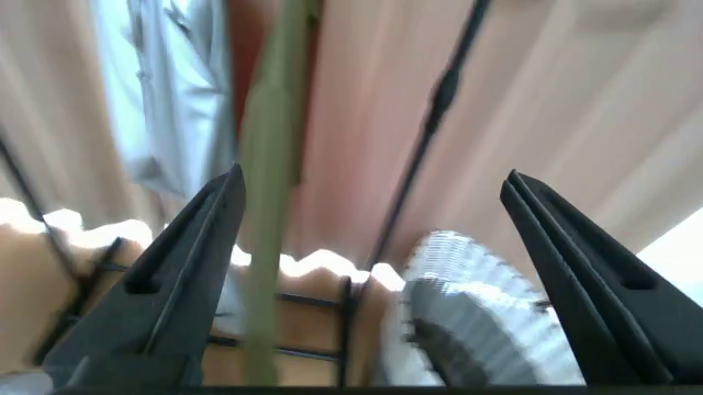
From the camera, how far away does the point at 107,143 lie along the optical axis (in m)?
0.843

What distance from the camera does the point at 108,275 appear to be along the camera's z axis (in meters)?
0.969

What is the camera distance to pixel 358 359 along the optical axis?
1.002 meters

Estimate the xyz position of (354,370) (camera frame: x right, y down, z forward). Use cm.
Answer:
(1.4, 47.8, 98.2)

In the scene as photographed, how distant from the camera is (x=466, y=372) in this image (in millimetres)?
920

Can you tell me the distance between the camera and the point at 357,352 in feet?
3.316

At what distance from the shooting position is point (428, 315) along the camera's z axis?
3.244 feet

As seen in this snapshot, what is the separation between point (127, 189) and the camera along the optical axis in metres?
0.974

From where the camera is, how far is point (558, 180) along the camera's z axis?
868mm

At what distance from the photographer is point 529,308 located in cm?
77.0
